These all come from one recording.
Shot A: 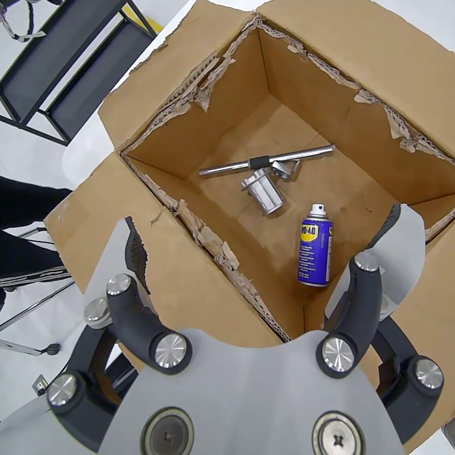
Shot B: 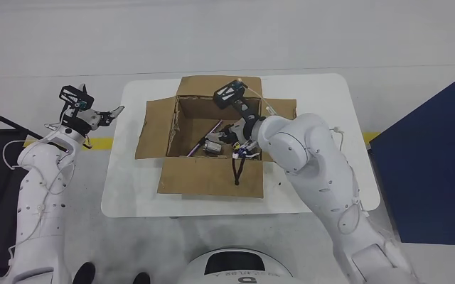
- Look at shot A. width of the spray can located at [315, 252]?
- 1.8 inches
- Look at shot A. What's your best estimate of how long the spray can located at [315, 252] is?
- 4.5 inches
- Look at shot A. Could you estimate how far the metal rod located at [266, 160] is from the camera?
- 14.7 inches
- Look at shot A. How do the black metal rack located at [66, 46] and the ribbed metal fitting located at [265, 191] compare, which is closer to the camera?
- the ribbed metal fitting
